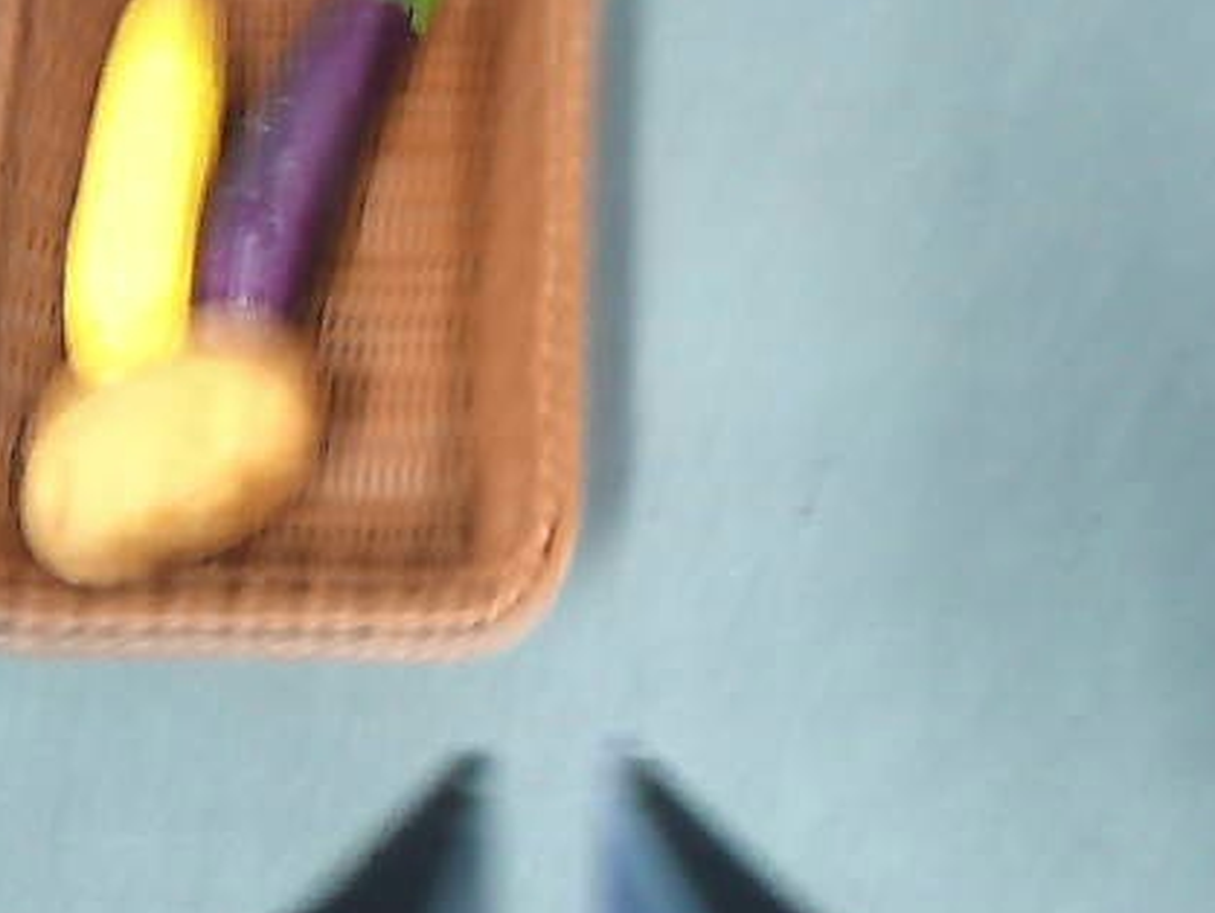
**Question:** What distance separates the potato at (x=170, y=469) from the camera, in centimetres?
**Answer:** approximately 38.5 centimetres

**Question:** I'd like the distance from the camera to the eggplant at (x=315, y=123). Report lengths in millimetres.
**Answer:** approximately 436 millimetres

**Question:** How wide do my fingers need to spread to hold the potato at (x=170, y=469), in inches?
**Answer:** approximately 2.4 inches

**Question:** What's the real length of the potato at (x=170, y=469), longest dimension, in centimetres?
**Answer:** approximately 9.5 centimetres

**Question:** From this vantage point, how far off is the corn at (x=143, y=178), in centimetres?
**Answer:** approximately 42.8 centimetres

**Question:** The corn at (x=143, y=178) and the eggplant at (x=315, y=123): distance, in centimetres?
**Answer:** approximately 5.9 centimetres

